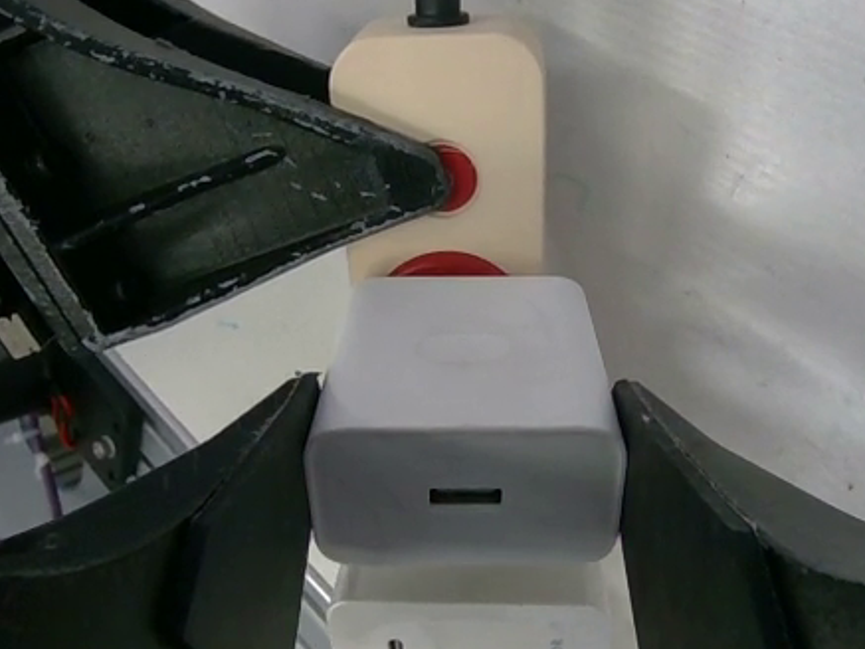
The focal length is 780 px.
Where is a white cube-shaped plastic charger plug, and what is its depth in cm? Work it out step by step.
Position in the image: (466, 440)
Endpoints: (315, 420), (616, 420)
Size in the image = 616 - 315 = 301 px
Physical size: about 5.0 cm
Distance = focal length * physical size / size in the image = 780 * 5.0 / 301 = 13.0 cm
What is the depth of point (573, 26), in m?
0.210
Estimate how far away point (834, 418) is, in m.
0.193
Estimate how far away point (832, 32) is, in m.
0.171
